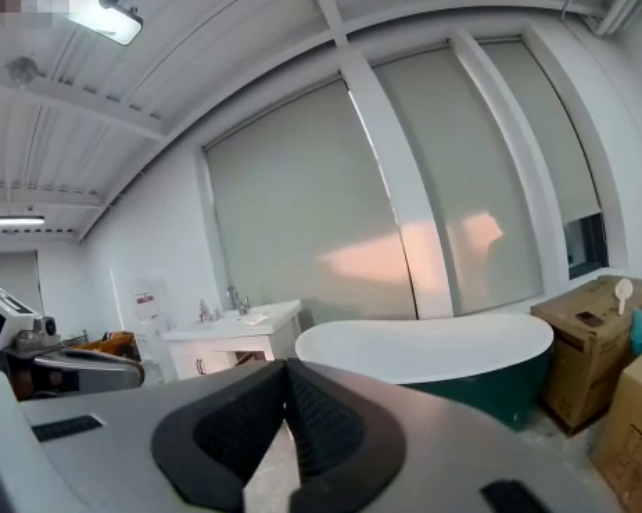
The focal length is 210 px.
The surface at (155,186) or the surface at (341,151): which one is farther away from the camera? Use a full sentence.
Answer:
Of the surface at (155,186) and the surface at (341,151), the more remote from the camera is the surface at (155,186).
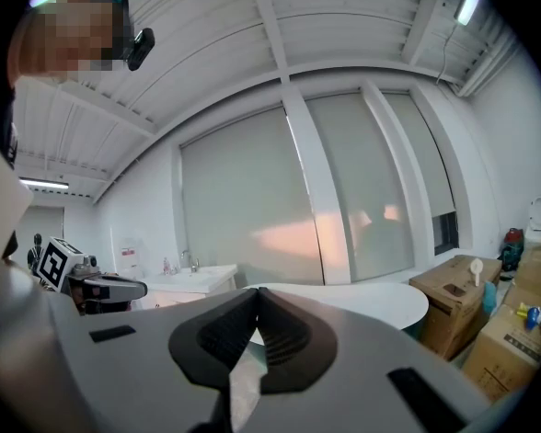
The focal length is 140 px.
The surface at (184,140) or the surface at (330,219): which one is farther away from the camera? Use a full sentence.
Answer:
Of the surface at (184,140) and the surface at (330,219), the more remote from the camera is the surface at (184,140).
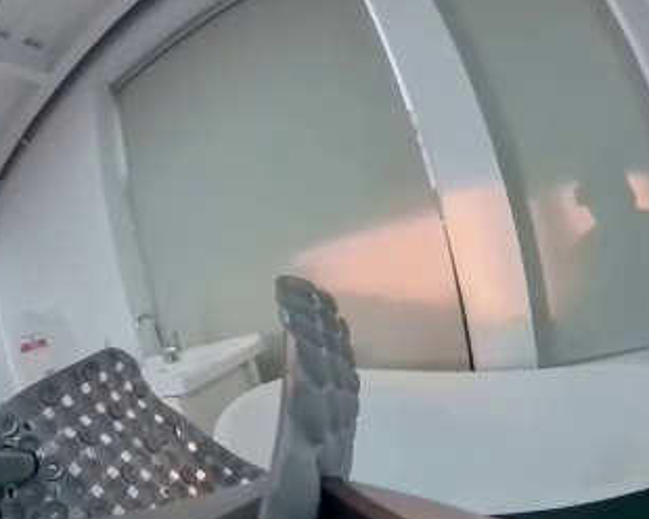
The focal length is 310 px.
The surface at (470,434) or the surface at (254,352): which one is farther away from the camera? Use a full sentence.
Answer:
Of the surface at (470,434) and the surface at (254,352), the more remote from the camera is the surface at (254,352).
